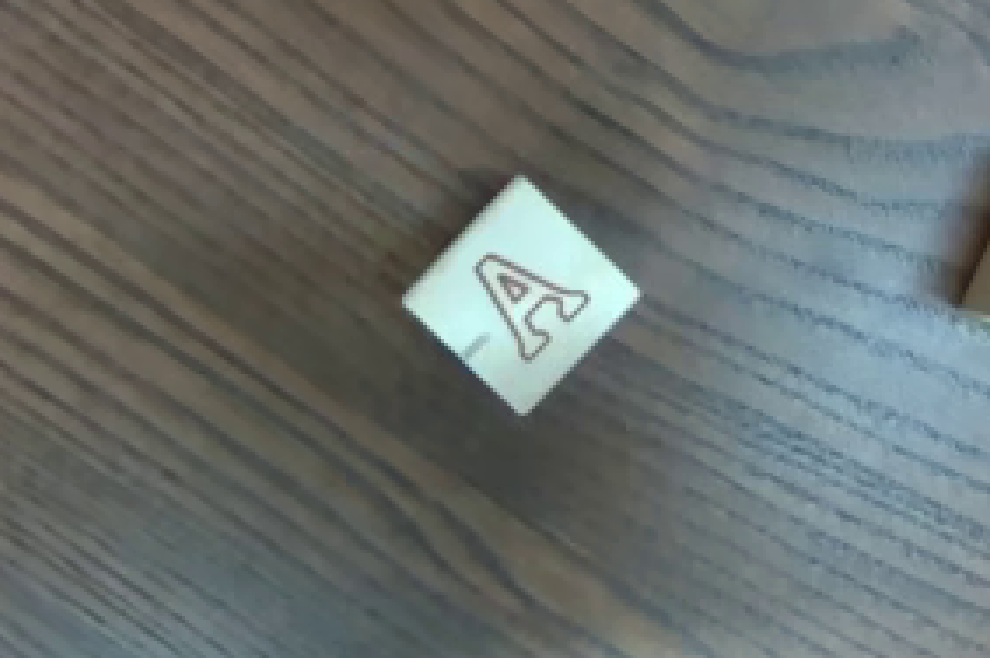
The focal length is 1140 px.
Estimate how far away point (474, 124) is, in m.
0.217
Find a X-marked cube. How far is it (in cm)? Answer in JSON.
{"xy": [519, 299], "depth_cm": 19.3}
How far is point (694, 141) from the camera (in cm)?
21.8
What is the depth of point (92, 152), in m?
0.218
